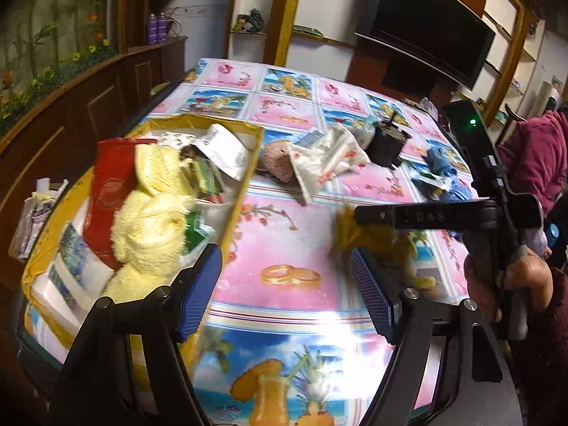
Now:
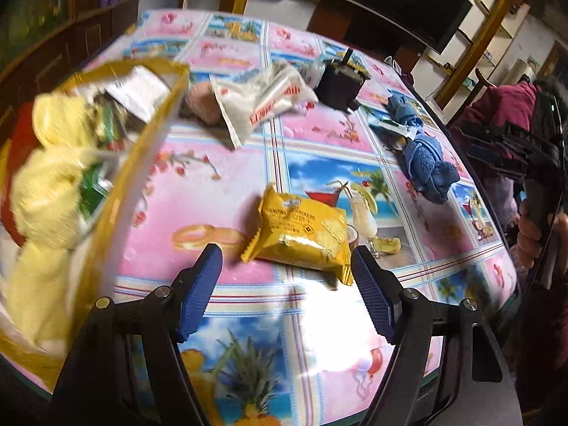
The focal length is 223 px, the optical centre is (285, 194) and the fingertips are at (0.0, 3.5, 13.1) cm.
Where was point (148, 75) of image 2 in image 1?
[226, 133]
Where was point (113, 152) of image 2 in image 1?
[214, 204]
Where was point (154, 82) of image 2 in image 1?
[233, 140]
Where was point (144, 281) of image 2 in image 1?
[235, 306]
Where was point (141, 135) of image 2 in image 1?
[239, 192]
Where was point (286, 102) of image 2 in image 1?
[344, 163]
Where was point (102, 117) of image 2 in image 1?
[201, 172]
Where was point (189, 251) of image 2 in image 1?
[275, 285]
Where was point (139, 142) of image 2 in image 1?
[238, 198]
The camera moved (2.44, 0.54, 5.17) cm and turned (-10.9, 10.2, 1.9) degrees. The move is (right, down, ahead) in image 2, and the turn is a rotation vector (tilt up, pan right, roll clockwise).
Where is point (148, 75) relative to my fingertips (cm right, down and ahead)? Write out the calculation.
Same point in image 1: (226, 133)
Lens distortion: too large to triangulate
Estimated depth ≈ 18.1 cm
Right of the camera ≈ -14.8 cm
Down from the camera ≈ -12.8 cm
From the fingertips = (right, down, depth) - fingertips = (-14.8, -12.8, 18.1) - (0.0, 3.5, 13.1) = (-14.8, -16.3, 5.0) cm
Is that point where the fingertips would close? no
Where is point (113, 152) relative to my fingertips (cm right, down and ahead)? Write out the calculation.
Same point in image 1: (214, 204)
Lens distortion: too large to triangulate
Estimated depth ≈ 11.7 cm
Right of the camera ≈ -11.8 cm
Down from the camera ≈ -2.9 cm
From the fingertips = (right, down, depth) - fingertips = (-11.8, -2.9, 11.7) - (0.0, 3.5, 13.1) = (-11.8, -6.4, -1.4) cm
Is that point where the fingertips would close? no
